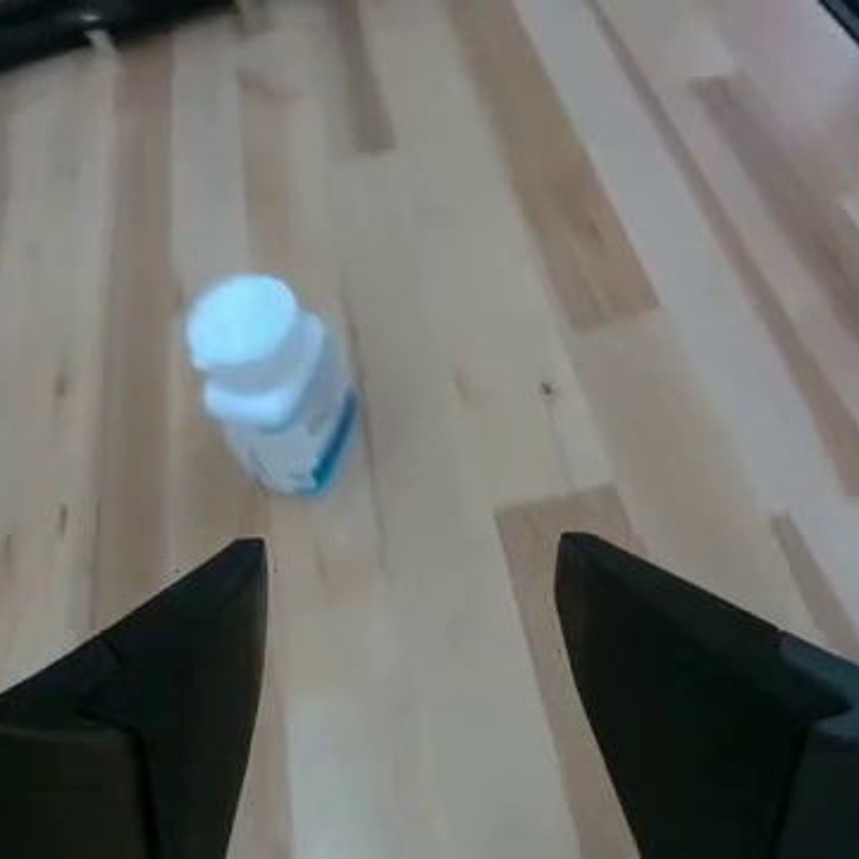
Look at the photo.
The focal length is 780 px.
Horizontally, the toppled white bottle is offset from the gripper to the left.
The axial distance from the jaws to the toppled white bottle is 6.3in.
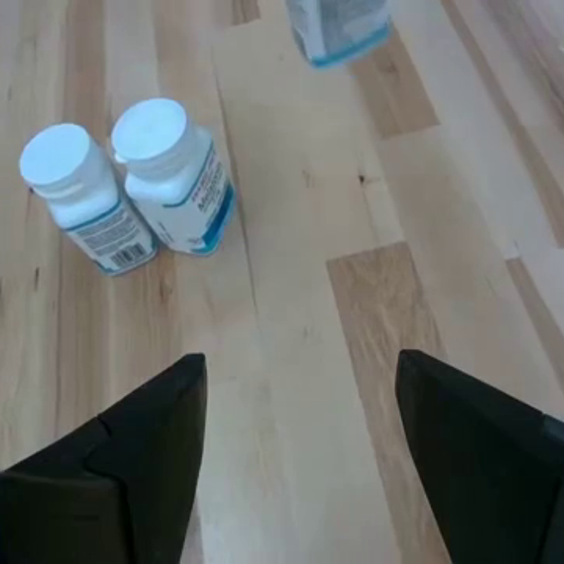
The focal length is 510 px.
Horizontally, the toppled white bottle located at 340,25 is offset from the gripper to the right.
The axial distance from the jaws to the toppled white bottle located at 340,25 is 7.5in.
